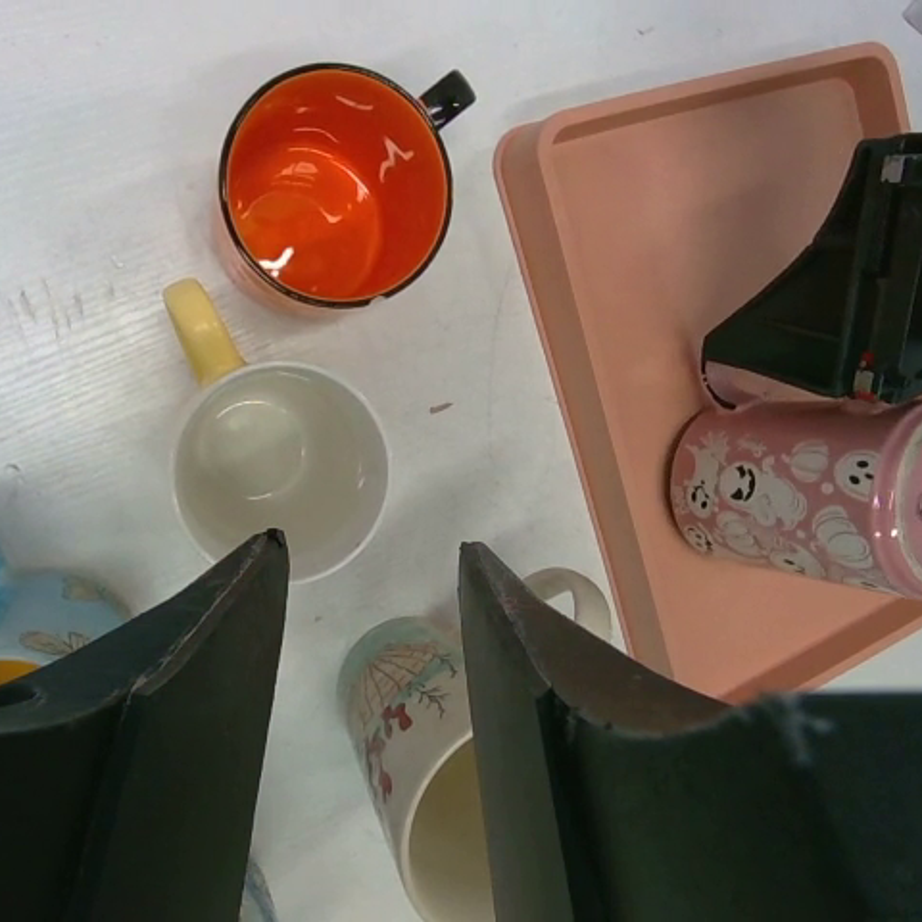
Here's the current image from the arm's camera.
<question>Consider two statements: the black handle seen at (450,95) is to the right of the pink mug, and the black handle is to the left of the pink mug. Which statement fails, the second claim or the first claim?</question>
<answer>the first claim</answer>
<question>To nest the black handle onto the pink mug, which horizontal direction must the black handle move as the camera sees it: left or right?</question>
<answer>right</answer>
